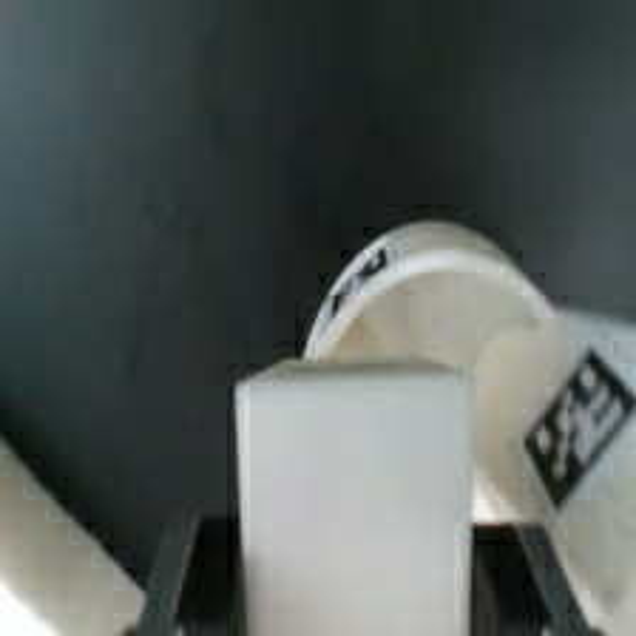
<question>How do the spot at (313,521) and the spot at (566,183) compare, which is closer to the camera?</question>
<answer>the spot at (313,521)</answer>
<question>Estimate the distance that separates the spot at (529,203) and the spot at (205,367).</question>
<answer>0.121 meters</answer>
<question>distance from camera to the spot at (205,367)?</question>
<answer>0.171 meters</answer>
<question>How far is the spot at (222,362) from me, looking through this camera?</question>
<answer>0.170 meters</answer>
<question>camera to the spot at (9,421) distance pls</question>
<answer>0.180 meters</answer>
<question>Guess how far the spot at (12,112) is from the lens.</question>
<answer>0.160 meters</answer>
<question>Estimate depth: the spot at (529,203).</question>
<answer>0.153 meters</answer>
